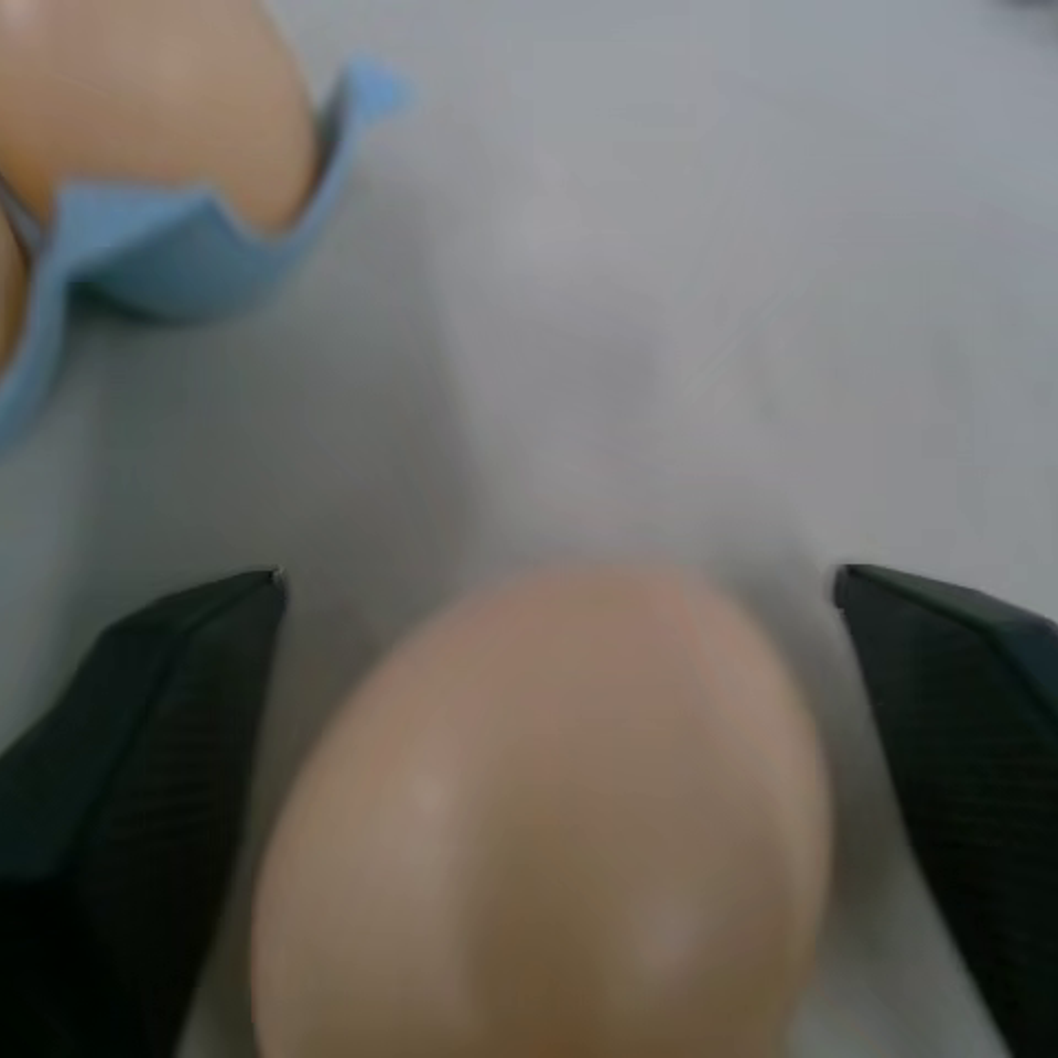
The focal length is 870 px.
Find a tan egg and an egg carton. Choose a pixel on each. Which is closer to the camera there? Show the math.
Tan egg: pixel (549, 843), depth ≈ 6.5 cm
Egg carton: pixel (164, 252), depth ≈ 10.3 cm
Comparison: 6.5 < 10.3
Answer: tan egg
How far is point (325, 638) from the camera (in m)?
0.100
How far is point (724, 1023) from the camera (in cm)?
6.6
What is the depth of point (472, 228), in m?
0.143
